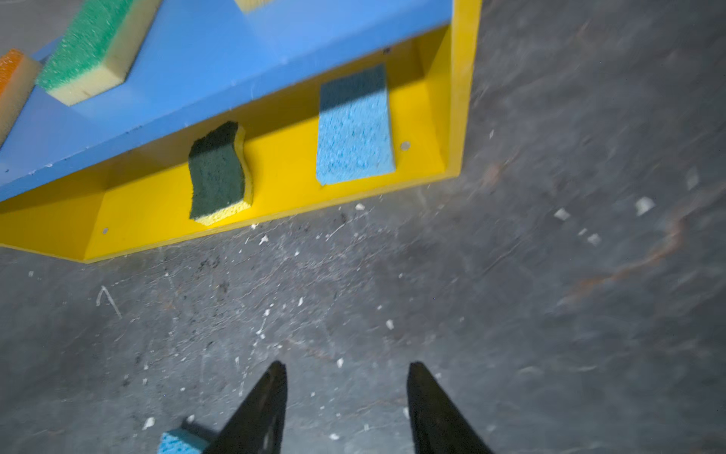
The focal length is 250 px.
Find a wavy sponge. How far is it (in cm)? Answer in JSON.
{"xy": [217, 166], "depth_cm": 28.6}
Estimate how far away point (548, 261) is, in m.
0.185
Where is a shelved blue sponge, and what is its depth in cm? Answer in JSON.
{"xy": [354, 129], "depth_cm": 25.3}
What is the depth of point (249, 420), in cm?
6.6
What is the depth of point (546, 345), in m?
0.170
